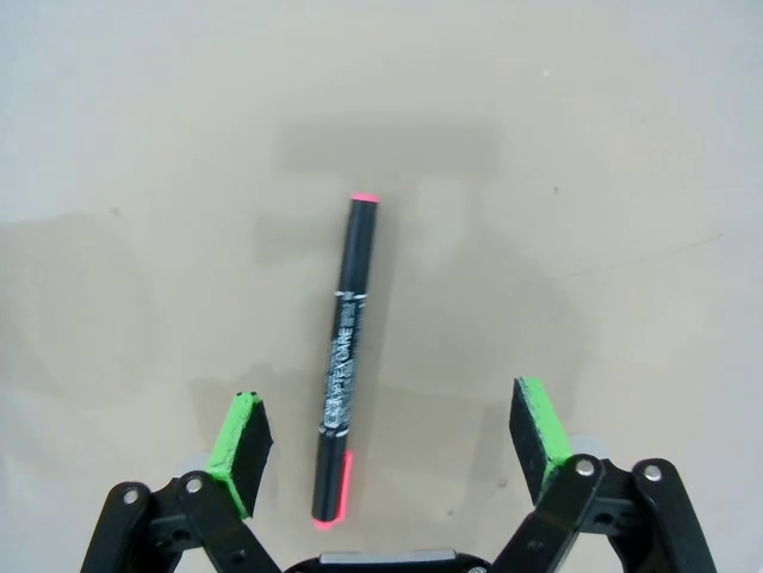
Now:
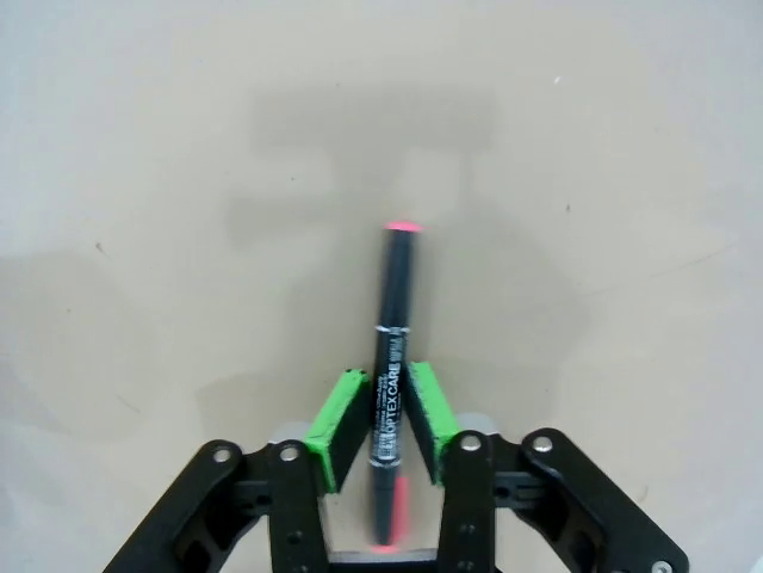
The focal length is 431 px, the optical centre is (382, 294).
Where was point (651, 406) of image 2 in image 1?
[643, 392]
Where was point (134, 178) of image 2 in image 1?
[151, 148]
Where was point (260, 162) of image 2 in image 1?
[267, 137]
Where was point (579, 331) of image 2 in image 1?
[568, 308]
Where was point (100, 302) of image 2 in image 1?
[110, 264]
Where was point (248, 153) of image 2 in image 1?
[257, 128]
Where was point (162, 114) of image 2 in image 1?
[181, 91]
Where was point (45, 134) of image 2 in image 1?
[71, 107]
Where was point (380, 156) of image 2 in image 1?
[377, 134]
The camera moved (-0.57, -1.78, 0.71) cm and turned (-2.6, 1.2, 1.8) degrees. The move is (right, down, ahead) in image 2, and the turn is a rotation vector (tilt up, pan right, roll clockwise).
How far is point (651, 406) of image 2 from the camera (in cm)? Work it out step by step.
In image 1: (643, 392)
Lens distortion: too large to triangulate
Estimated depth ≈ 16.4 cm
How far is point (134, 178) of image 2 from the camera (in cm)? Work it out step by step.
In image 1: (151, 148)
Lens distortion: too large to triangulate
Estimated depth ≈ 12.6 cm
